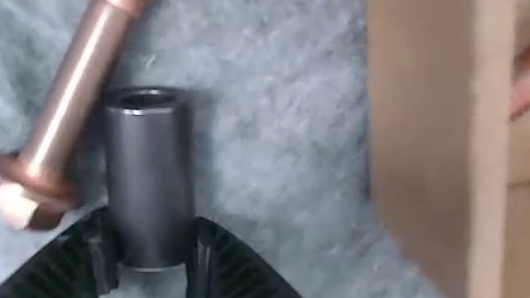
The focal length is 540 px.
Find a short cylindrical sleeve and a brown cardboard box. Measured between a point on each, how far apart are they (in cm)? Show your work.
Short cylindrical sleeve: pixel (147, 163), depth ≈ 10.5 cm
Brown cardboard box: pixel (427, 73), depth ≈ 8.8 cm
Gap across the image ≈ 4.9 cm
Depth gap = 10.5 − 8.8 = 1.7 cm
Straight-line distance = √(gap across the image² + depth gap²) = √(4.9² + 1.7²) = 5.2 cm
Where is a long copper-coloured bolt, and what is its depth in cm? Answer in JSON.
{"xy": [99, 60], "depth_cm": 10.3}
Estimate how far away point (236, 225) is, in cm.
12.6
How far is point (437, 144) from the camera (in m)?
0.090
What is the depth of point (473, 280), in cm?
8.7
